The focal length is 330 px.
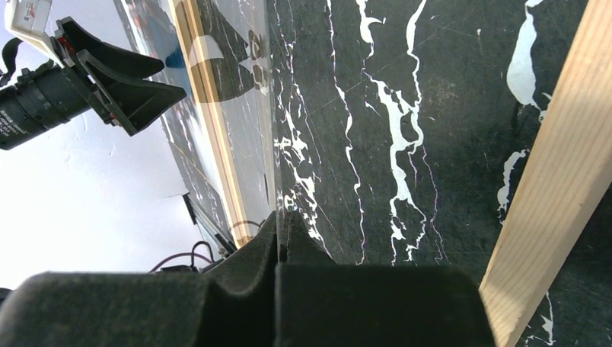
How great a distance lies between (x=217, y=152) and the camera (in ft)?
1.258

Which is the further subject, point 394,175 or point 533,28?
point 394,175

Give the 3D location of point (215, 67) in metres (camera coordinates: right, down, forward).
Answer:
(-0.090, -0.104, 0.325)

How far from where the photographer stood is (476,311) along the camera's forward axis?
3.1 cm

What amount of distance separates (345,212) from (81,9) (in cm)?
71.5

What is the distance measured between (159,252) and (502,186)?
3.035 feet

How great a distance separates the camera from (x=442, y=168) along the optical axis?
5.71 inches

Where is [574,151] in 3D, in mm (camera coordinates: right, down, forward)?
(66, -5, 82)

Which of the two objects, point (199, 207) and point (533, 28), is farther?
point (199, 207)

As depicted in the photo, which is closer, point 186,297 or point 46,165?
point 186,297

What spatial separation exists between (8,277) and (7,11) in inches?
26.77

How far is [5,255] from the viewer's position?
2.278ft

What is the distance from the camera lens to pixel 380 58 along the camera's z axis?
5.89 inches

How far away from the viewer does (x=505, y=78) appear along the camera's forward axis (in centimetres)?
10.9

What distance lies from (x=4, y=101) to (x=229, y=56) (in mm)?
261

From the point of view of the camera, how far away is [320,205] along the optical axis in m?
0.254

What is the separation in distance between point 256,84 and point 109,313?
24.7cm

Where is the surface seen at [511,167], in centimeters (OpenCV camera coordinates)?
(7.4, -0.2, 11.9)

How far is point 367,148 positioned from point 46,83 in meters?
0.369

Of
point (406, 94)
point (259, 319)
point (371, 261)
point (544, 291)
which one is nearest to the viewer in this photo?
point (259, 319)

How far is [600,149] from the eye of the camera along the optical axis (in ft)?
0.253

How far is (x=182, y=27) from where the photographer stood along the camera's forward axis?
306mm

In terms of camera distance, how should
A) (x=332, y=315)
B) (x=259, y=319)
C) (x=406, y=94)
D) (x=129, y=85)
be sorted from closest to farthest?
(x=332, y=315)
(x=259, y=319)
(x=406, y=94)
(x=129, y=85)
